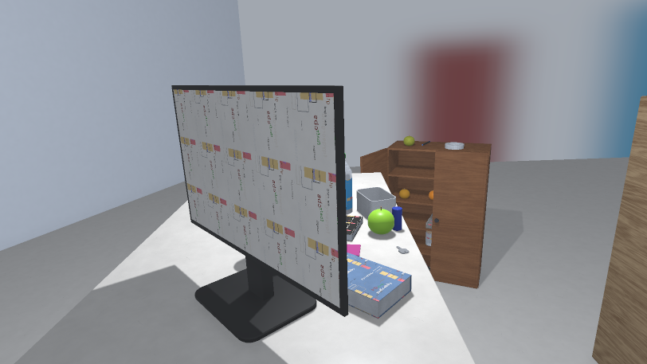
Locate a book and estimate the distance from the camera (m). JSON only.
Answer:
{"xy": [374, 286], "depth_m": 0.747}

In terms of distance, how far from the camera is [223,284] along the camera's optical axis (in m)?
0.818

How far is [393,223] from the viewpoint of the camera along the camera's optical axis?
1040 mm

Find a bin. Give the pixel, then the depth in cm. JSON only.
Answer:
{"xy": [374, 195], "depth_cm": 125.7}

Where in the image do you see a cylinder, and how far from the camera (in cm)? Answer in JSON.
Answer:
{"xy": [398, 217], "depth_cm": 106.8}

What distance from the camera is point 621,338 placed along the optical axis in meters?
1.687

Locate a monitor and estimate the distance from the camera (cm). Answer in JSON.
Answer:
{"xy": [268, 197], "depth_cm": 64.3}

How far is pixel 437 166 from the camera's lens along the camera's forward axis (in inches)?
92.95

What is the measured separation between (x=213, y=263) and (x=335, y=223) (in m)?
0.511

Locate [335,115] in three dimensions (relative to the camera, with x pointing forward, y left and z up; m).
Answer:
(0.484, -0.014, 0.083)

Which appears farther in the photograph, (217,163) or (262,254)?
(217,163)

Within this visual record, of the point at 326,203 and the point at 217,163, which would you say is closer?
the point at 326,203

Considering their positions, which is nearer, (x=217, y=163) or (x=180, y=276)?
(x=217, y=163)

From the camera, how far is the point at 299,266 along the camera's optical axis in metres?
0.616

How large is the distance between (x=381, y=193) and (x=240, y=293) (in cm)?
61.0

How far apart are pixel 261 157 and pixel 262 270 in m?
0.237

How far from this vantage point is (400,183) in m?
2.778

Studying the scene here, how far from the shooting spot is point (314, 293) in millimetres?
603

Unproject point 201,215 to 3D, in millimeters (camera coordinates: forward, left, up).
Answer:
(871, 275, -76)

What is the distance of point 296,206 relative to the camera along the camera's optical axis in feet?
1.925

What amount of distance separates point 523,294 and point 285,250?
7.385ft
